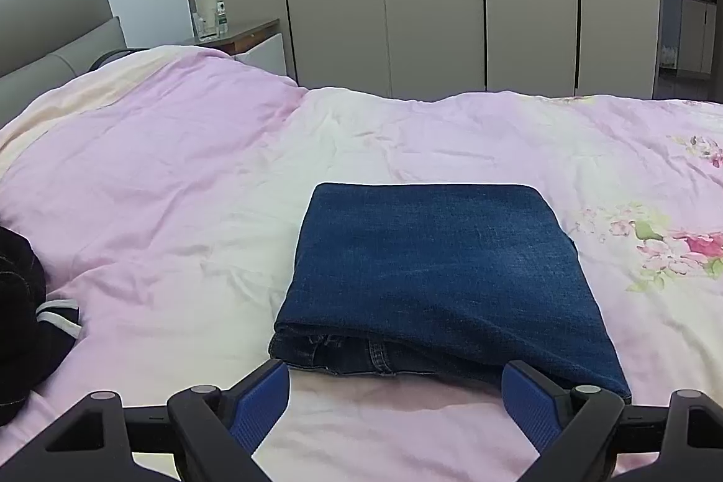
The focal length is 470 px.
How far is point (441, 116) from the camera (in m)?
0.862
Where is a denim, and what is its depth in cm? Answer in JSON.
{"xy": [453, 281], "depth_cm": 38.8}
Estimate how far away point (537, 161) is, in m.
0.679
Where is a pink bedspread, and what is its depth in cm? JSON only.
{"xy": [159, 199], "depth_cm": 58.4}
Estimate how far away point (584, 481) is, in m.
0.067
